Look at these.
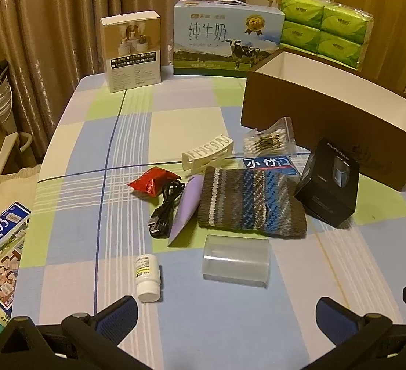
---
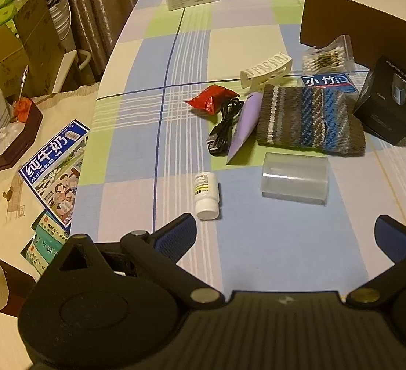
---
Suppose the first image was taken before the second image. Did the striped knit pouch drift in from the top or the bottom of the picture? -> the bottom
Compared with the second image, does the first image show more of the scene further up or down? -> up
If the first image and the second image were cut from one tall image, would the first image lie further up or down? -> up
